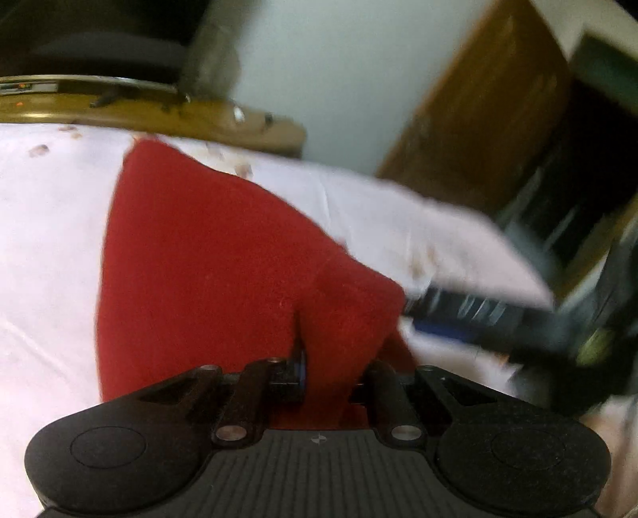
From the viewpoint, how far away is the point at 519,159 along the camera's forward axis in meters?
1.403

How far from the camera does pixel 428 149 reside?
3.992 feet

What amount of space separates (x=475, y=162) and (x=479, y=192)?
0.247 meters

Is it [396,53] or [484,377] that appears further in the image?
[396,53]

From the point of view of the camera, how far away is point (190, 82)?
0.736 metres

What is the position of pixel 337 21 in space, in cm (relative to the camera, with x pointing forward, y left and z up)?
(80.9, -7.2, 94.2)

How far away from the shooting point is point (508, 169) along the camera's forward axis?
1451 mm

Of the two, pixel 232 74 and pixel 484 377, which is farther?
pixel 232 74

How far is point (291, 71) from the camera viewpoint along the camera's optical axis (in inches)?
36.51

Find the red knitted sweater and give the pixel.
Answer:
[207,254]

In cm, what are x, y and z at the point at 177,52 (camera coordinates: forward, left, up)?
(55.9, 37.6, 58.7)

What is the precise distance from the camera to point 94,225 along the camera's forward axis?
215 mm

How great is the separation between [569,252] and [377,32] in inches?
118.69

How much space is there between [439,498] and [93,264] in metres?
0.259

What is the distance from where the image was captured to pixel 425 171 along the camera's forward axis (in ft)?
4.315

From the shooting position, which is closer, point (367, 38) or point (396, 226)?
point (396, 226)

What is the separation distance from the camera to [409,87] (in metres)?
1.103

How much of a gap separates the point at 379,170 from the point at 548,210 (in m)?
2.453
